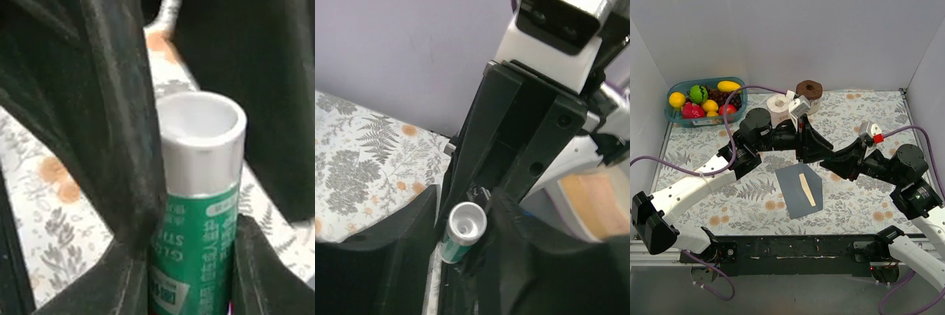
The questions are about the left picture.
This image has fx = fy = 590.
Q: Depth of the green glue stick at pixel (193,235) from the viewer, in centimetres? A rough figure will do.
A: Depth: 11 centimetres.
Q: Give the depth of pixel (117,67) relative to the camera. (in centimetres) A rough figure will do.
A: Pixel (117,67) sits about 9 centimetres away.
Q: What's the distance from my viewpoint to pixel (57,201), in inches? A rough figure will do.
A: About 24 inches.
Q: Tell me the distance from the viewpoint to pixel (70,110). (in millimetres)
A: 110 millimetres from the camera.
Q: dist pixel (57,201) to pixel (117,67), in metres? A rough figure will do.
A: Around 0.52 metres, point to point.
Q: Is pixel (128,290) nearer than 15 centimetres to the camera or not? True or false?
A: true
